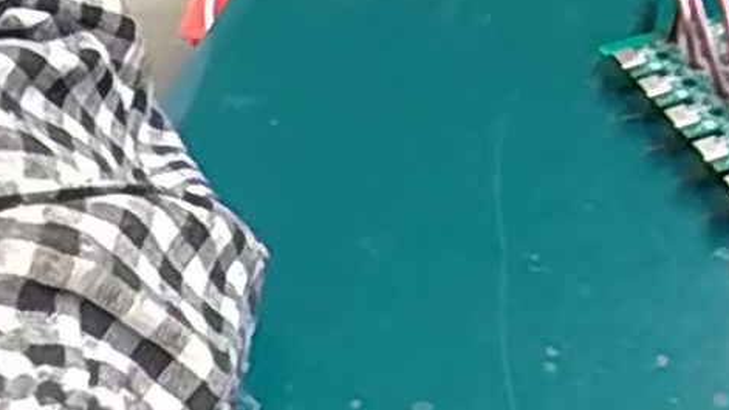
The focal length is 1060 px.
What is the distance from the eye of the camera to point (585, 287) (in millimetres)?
255

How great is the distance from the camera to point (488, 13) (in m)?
0.354

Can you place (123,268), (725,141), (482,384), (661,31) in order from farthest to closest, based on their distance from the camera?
(661,31) → (725,141) → (482,384) → (123,268)

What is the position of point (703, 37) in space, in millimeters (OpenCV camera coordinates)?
(99, -50, 306)

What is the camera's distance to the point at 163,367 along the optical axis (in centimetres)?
19.1

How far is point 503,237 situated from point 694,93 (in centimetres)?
7.2

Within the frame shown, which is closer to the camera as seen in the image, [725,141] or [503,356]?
[503,356]

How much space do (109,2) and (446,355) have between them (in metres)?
0.119

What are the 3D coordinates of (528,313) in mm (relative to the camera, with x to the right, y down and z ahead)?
(39, 26, 250)

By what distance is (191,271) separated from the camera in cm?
20.9

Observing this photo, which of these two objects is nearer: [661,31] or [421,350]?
[421,350]

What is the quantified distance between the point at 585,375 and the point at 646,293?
30 millimetres

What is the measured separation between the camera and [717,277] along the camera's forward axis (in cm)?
25.1

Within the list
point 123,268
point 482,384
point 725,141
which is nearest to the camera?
point 123,268

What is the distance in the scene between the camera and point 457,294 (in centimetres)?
26.0

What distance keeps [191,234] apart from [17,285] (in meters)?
0.041

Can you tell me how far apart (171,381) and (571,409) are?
88mm

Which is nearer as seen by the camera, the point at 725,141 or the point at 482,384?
the point at 482,384

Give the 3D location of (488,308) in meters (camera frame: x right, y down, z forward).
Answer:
(0.030, 0.025, 0.253)

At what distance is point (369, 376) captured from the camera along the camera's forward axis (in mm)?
243

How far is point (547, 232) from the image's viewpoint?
0.883ft

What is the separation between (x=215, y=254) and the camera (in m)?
0.216

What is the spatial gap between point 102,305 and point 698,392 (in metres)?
0.126
